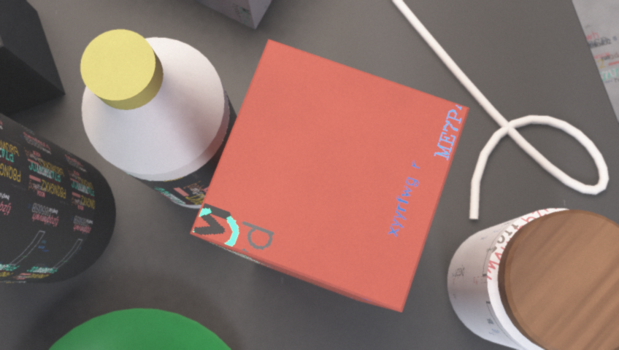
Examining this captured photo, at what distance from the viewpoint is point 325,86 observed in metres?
0.202

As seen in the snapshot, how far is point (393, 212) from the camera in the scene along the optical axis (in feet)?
0.637

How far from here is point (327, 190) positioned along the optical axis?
196 millimetres

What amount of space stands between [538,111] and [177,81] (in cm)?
26.3

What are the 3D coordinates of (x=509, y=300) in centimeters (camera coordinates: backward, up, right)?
(-27.8, -5.8, 9.2)

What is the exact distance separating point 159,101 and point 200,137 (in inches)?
1.19

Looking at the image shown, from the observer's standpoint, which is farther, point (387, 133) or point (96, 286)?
point (96, 286)

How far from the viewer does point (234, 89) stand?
420mm

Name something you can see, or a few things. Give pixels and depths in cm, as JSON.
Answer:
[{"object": "bottle", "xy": [156, 112], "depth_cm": 26.1}]

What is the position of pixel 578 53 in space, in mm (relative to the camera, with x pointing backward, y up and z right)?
(-423, 86, 189)

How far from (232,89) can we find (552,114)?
0.223 metres

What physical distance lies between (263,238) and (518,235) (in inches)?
5.76

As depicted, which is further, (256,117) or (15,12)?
(15,12)

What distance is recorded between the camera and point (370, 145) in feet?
0.651

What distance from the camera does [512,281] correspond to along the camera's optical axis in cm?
27.8

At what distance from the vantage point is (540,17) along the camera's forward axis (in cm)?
42.8

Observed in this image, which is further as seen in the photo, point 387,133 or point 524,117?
point 524,117

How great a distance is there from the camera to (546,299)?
276 mm
